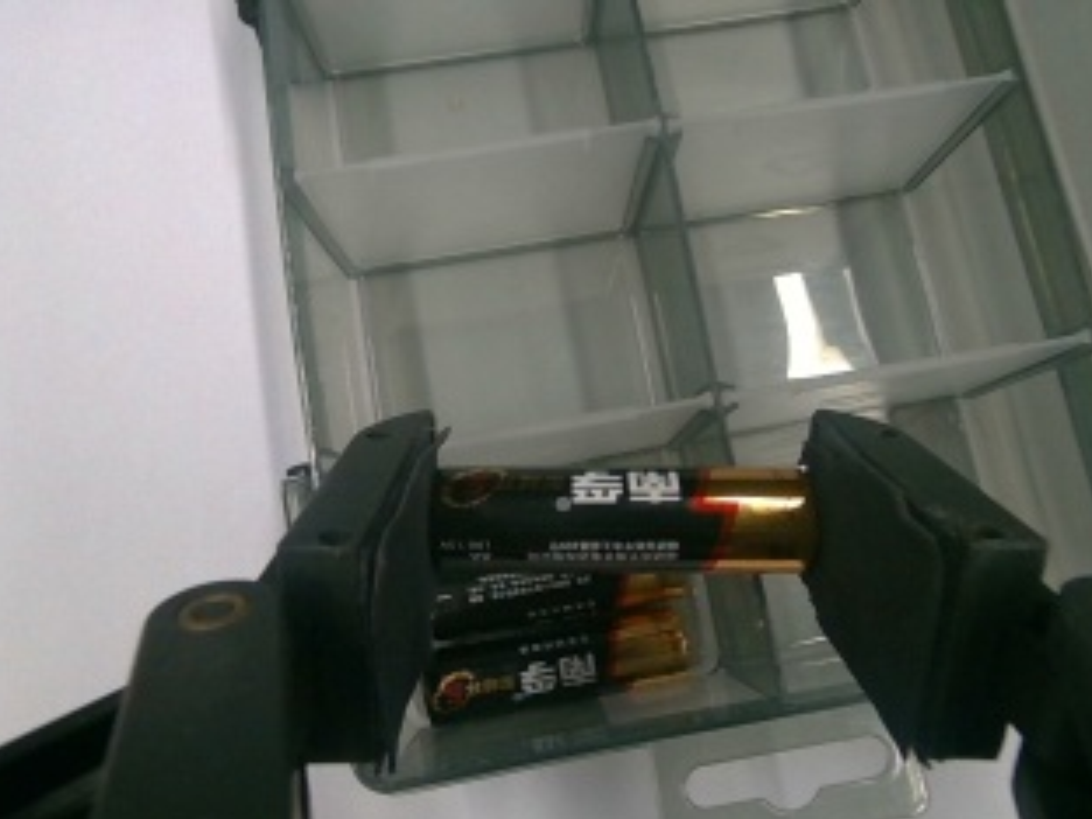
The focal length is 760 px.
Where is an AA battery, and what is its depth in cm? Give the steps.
Pixel: (523, 519)
Endpoints: (624, 470), (624, 568)
Apparent size = 568 - 470 = 98 px
Physical size ≈ 1.2 cm
Depth = focal length · physical size / apparent size = 760 · 1.2 / 98 = 9.3 cm
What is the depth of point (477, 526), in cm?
9.0
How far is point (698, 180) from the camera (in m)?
0.15
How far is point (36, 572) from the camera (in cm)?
15.4
